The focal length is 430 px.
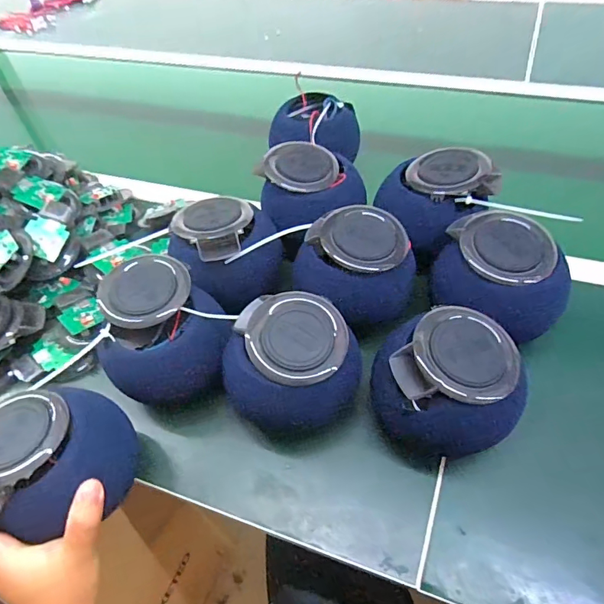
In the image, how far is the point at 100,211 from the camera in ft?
2.166

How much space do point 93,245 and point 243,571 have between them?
2.751 feet

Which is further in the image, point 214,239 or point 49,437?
point 214,239

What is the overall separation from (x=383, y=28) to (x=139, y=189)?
930 mm

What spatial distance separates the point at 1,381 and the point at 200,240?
11.71 inches

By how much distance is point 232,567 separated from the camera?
96.3 cm

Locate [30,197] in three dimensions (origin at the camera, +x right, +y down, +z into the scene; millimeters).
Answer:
(-377, -140, 614)

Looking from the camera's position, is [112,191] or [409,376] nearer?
[409,376]

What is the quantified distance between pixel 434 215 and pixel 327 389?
22.6 centimetres

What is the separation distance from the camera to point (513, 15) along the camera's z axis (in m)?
1.084

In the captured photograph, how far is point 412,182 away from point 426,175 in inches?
0.69

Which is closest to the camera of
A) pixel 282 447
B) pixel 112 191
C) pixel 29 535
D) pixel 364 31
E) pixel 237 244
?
pixel 29 535

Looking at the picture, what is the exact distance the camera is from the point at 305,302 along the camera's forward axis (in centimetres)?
39.8

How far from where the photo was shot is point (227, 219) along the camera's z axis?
491 mm

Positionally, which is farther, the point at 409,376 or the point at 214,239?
the point at 214,239

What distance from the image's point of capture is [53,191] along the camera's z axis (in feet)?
2.086

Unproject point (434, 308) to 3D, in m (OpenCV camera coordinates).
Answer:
(0.116, 0.009, 0.380)

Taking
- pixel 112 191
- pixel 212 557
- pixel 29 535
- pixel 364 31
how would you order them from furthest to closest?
pixel 364 31 > pixel 212 557 > pixel 112 191 > pixel 29 535

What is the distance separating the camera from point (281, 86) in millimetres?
1006

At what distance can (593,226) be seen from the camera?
1.147 m

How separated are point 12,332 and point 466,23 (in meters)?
1.222

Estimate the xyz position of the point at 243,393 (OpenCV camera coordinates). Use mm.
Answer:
(-60, 95, 421)

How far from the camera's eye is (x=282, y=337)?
379 millimetres
